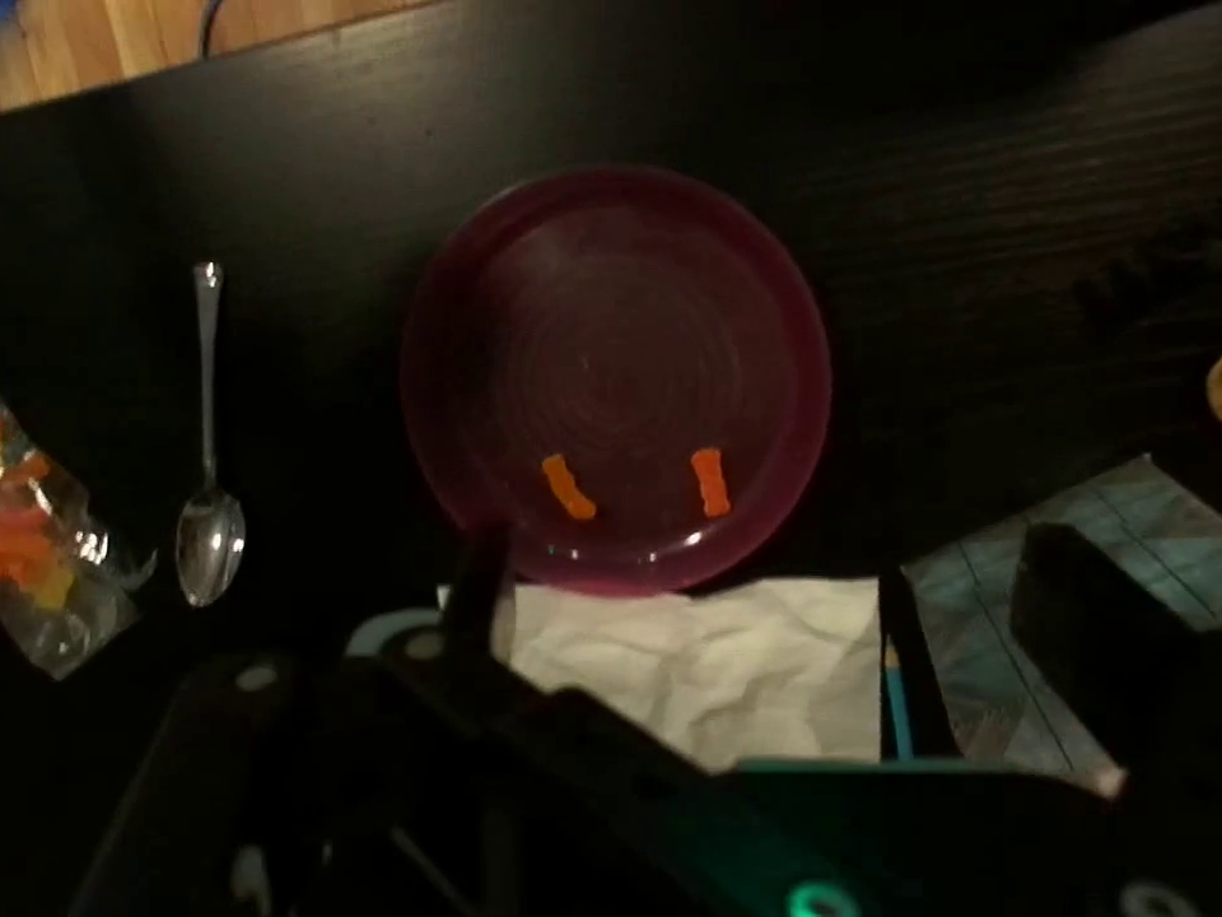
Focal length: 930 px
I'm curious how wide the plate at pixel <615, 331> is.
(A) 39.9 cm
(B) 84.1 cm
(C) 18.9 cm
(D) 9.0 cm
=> C
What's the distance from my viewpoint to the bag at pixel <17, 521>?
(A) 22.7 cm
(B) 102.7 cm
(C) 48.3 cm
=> C
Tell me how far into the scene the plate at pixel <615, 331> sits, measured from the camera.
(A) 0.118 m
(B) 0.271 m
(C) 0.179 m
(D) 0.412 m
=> D
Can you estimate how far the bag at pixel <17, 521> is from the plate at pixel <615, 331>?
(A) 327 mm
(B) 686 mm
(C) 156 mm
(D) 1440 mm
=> A
